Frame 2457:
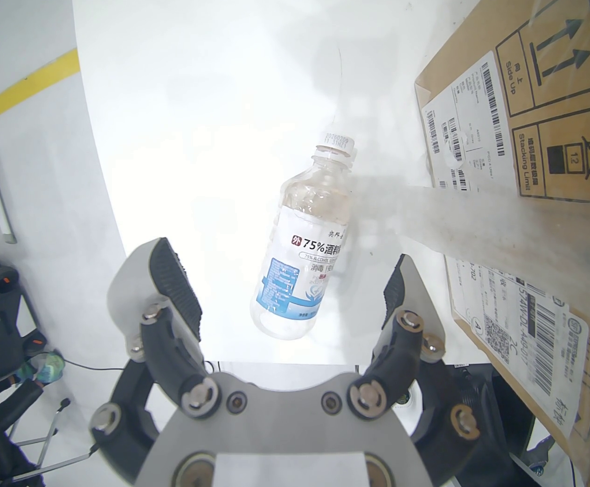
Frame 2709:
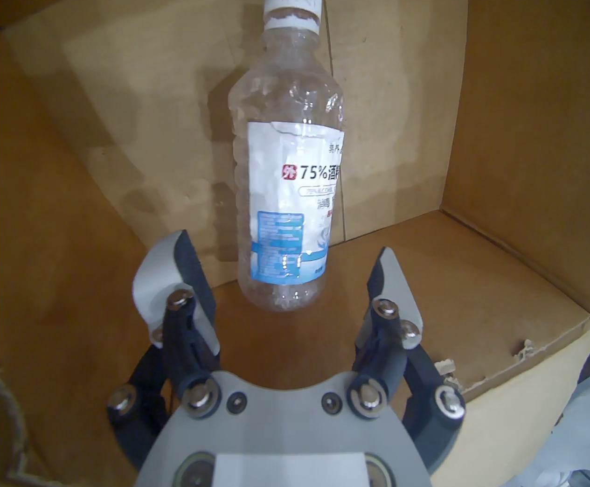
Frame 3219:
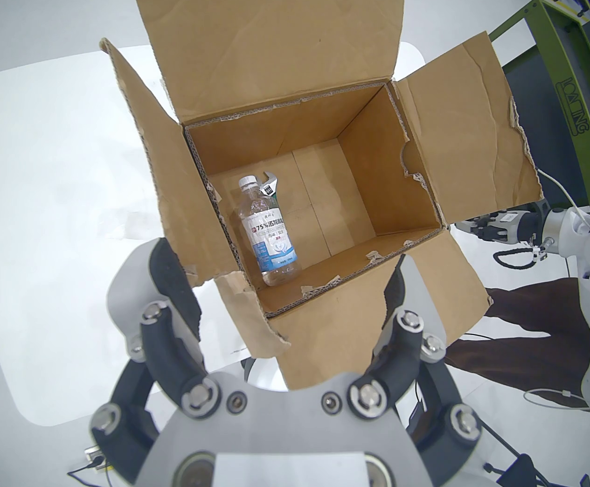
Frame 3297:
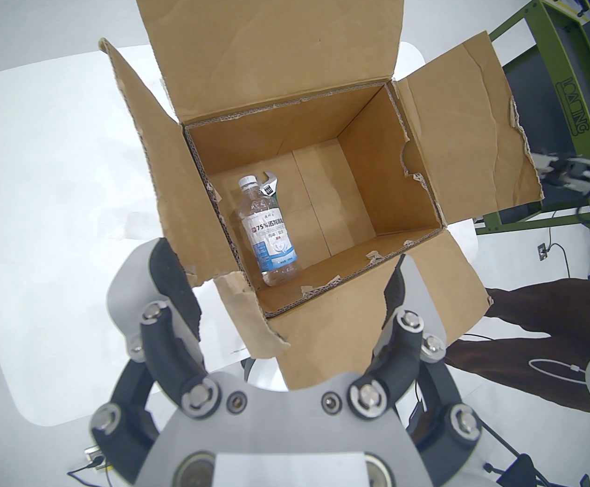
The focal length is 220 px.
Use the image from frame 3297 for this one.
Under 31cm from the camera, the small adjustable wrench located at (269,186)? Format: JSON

{"answer": false}

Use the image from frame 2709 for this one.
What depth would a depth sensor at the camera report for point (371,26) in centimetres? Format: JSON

{"answer_cm": 14.2}

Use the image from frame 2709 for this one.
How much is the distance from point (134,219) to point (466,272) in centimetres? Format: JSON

{"answer_cm": 26.9}

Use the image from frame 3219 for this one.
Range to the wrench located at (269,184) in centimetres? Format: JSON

{"answer_cm": 40.4}

